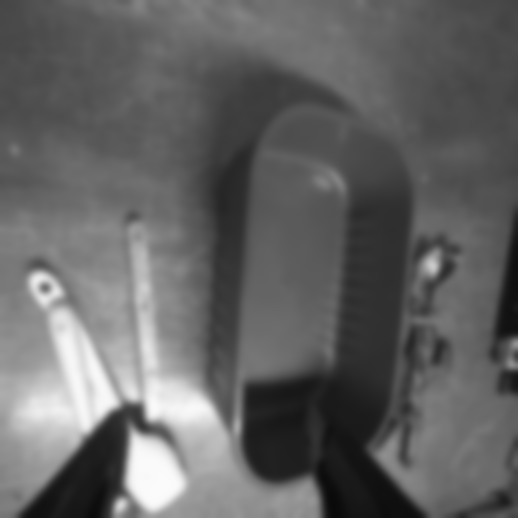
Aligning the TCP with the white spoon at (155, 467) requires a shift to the left.
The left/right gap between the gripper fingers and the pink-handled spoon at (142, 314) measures 5.4 centimeters to the left.
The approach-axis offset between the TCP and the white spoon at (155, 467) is 5.4 centimeters.
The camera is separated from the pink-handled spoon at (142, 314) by 20.2 centimeters.
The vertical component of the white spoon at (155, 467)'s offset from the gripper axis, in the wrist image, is 12.1 centimeters down.
